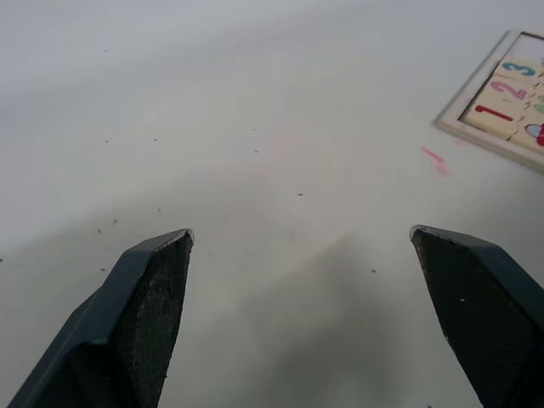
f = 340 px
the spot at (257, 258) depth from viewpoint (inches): 5.1
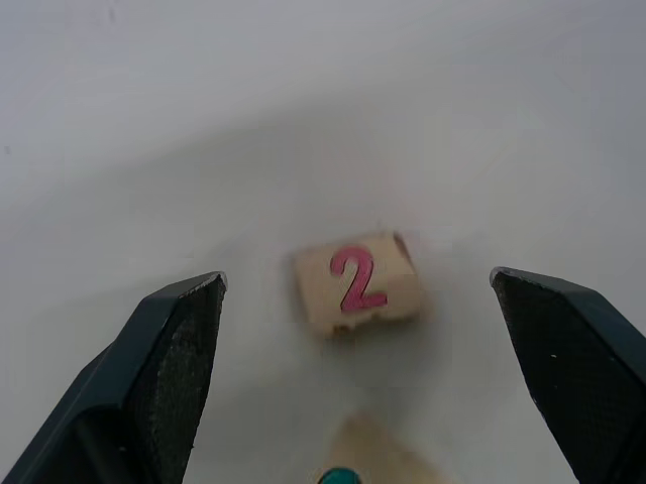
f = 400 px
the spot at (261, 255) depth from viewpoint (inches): 5.2
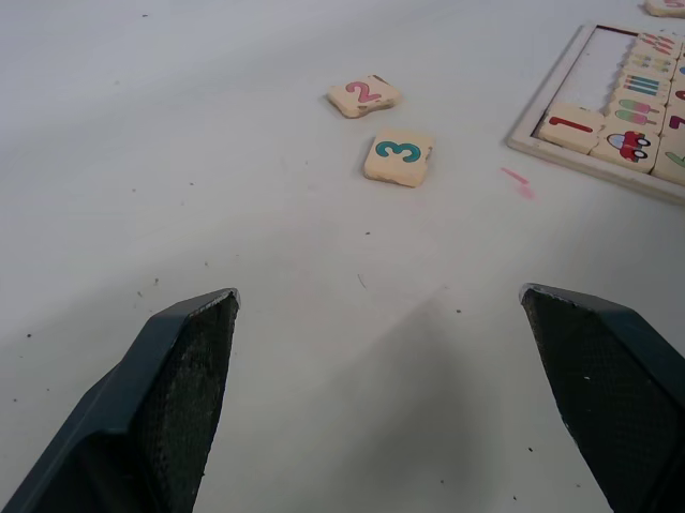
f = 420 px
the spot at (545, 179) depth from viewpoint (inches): 7.7
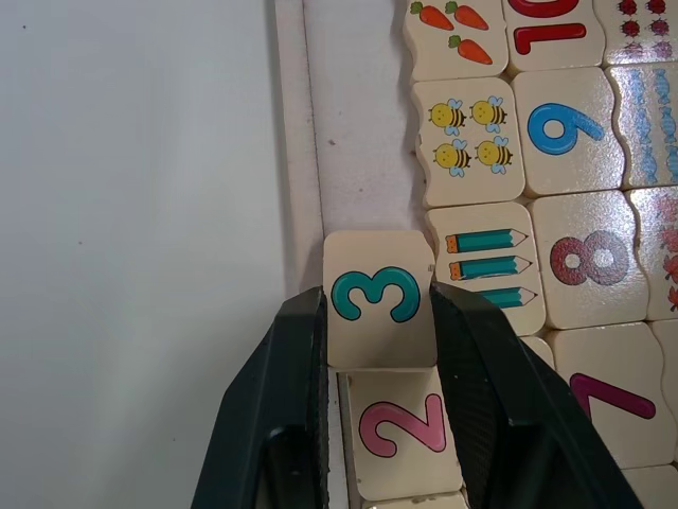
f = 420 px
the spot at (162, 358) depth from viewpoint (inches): 4.4
